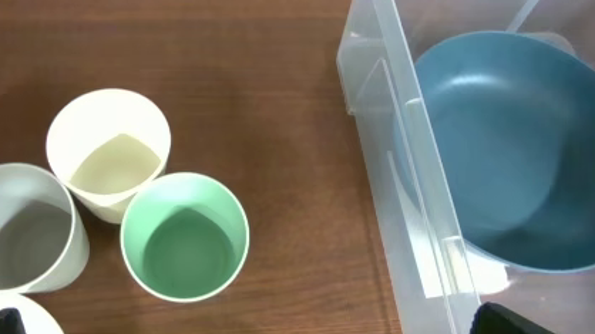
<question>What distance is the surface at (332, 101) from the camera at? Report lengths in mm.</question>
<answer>424mm</answer>
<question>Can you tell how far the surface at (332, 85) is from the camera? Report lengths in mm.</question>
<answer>431mm</answer>
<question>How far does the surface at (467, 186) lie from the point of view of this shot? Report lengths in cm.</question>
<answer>40.4cm</answer>
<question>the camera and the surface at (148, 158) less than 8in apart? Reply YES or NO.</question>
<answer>NO</answer>
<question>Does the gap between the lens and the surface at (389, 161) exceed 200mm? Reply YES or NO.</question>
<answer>YES</answer>
